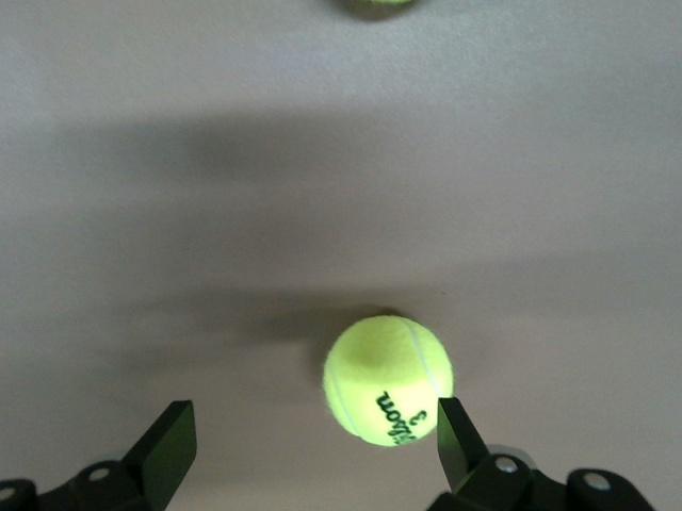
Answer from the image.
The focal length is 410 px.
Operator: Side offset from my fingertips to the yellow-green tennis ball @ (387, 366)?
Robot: 3 cm right.
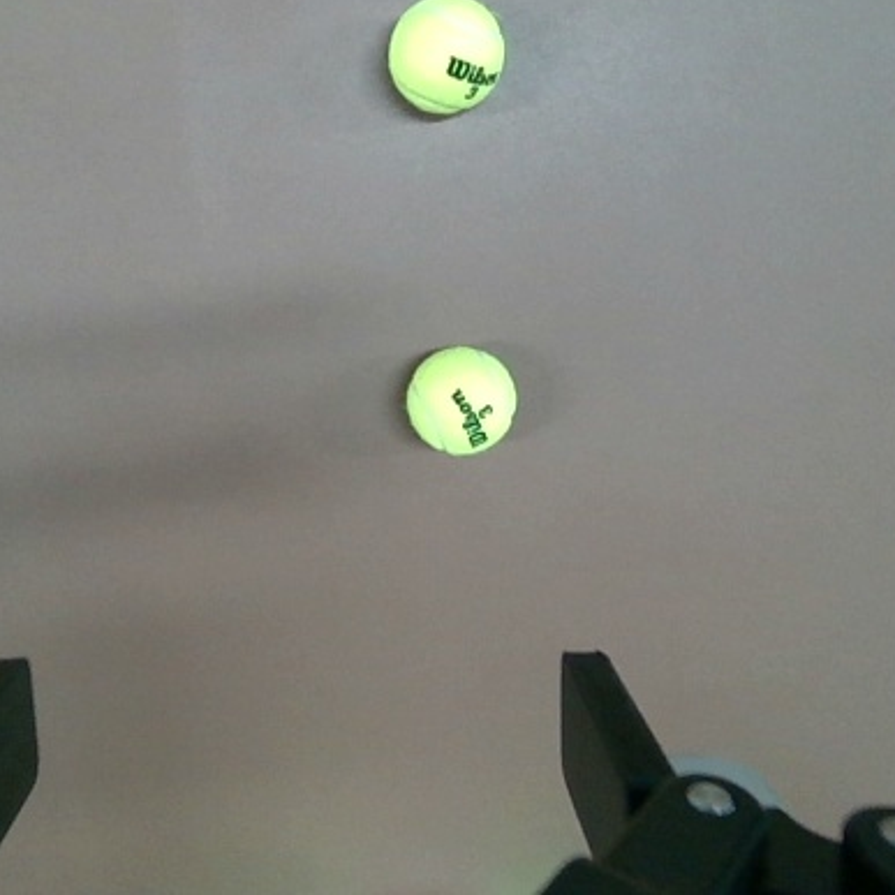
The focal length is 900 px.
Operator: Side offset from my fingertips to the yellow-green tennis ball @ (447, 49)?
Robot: 6 cm right.
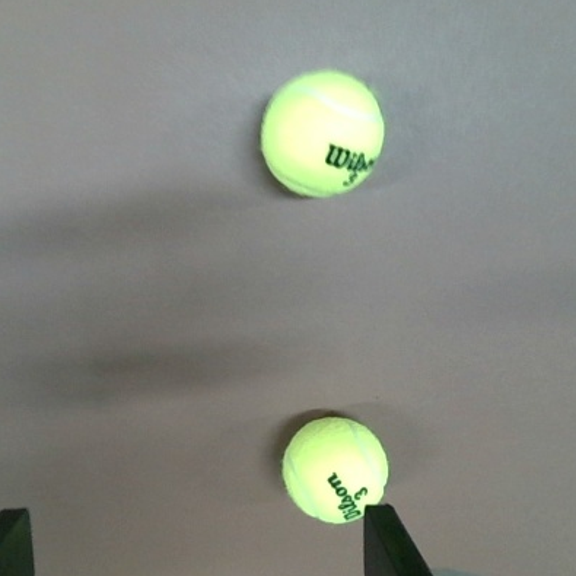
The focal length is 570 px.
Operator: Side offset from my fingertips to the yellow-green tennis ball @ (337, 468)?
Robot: 8 cm right.
